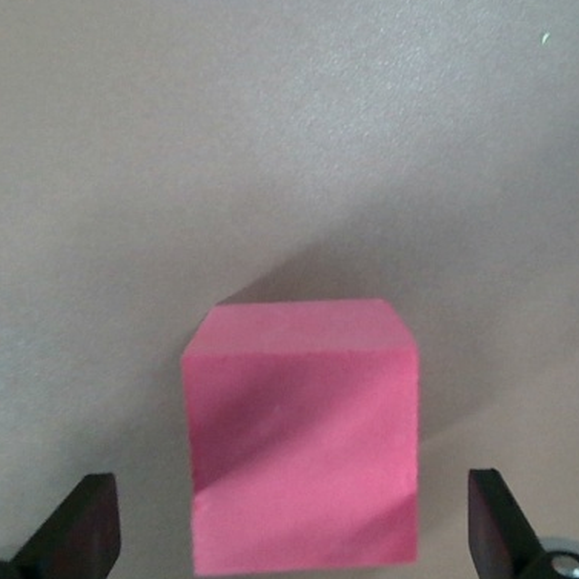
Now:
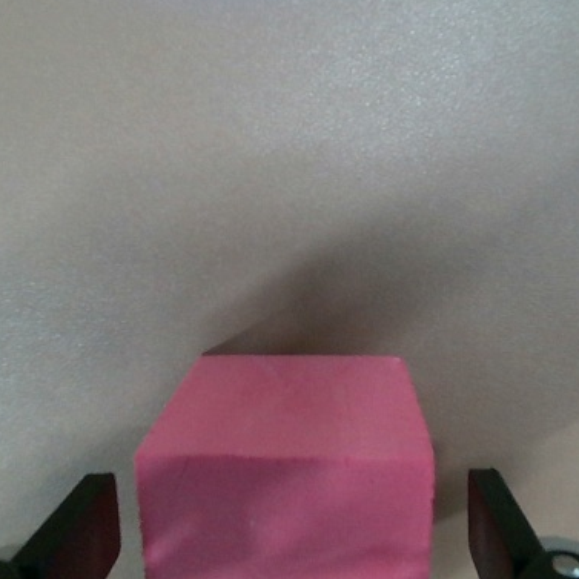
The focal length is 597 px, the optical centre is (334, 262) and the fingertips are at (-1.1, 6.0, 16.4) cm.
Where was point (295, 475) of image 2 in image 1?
[309, 368]
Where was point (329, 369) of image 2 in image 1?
[326, 307]
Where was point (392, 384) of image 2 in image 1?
[379, 313]
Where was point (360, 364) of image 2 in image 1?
[351, 303]
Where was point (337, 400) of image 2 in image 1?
[336, 322]
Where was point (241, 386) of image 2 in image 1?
[256, 320]
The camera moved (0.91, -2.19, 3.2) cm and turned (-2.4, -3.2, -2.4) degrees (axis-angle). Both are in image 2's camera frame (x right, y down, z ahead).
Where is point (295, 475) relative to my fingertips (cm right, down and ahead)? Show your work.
In image 1: (309, 368)
Lens distortion: small
Without the rotation = (309, 368) rotated by (2.4, 3.2, 2.4) degrees = (339, 342)
Disparity in y = 342 − 475 = -133 px
Pixels from centre = 342 − 262 = 80 px
Depth = (focal length × move down − pixels from centre × move ahead) / disparity = (597 × (-2.19) − 80 × 3.2) / (-133) = (-1307.43 − 256) / (-133) = -1563.43 / (-133) = 11.8 cm
Right of the camera = (x − centre x) × depth / focal length = (295 − 334) × 11.8 / 597 = -0.8 cm
Down from the camera = (y − centre y) × depth / focal length = (475 − 262) × 11.8 / 597 = 4.2 cm
From the fingertips = (right, down, depth) − fingertips = (-0.8, 4.2, 11.8) − (-1.1, 6.0, 16.4) = (0.3, -1.8, -4.6) cm
Between the fingers? no
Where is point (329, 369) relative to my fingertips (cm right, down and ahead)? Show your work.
In image 1: (326, 307)
Lens distortion: small
Without the rotation = (326, 307) rotated by (2.4, 3.2, 2.4) degrees = (358, 282)
Disparity in y = 282 − 369 = -87 px
Pixels from centre = 282 − 262 = 20 px
Depth = (focal length × move down − pixels from centre × move ahead) / disparity = (597 × (-2.19) − 20 × 3.2) / (-87) = (-1307.43 − 64) / (-87) = -1371.43 / (-87) = 15.8 cm
Right of the camera = (x − centre x) × depth / focal length = (329 − 334) × 15.8 / 597 = -0.1 cm
Down from the camera = (y − centre y) × depth / focal length = (369 − 262) × 15.8 / 597 = 2.8 cm
From the fingertips = (right, down, depth) − fingertips = (-0.1, 2.8, 15.8) − (-1.1, 6.0, 16.4) = (1.0, -3.2, -0.6) cm
Between the fingers? no
